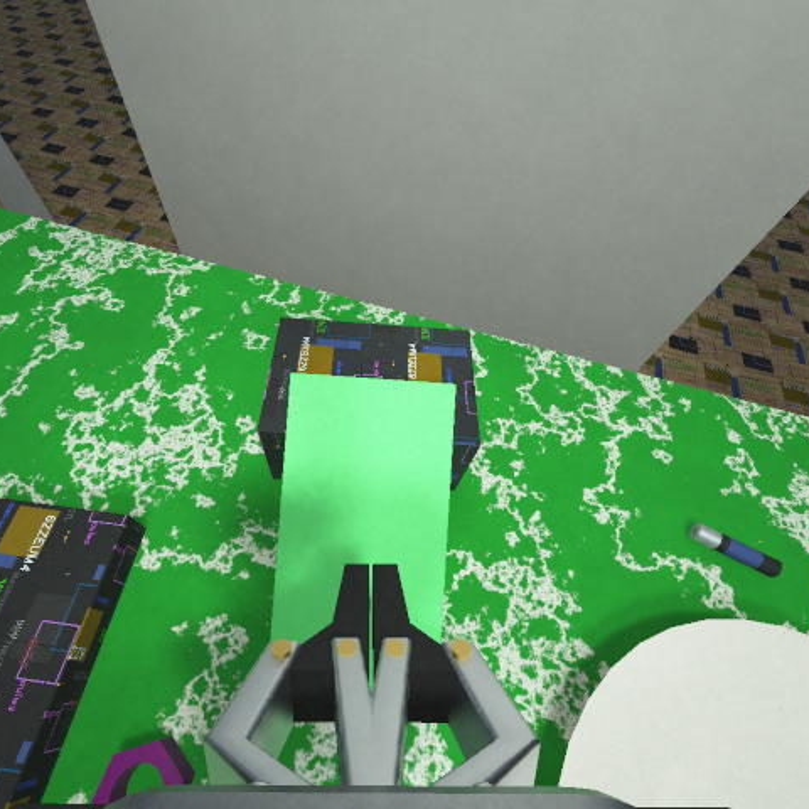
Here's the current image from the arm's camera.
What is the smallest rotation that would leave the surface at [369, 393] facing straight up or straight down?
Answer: around 29°
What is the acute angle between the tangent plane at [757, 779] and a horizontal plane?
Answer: around 0°
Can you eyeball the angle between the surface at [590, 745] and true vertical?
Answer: around 63°
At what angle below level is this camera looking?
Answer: around 57°
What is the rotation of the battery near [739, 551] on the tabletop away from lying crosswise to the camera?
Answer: around 27°
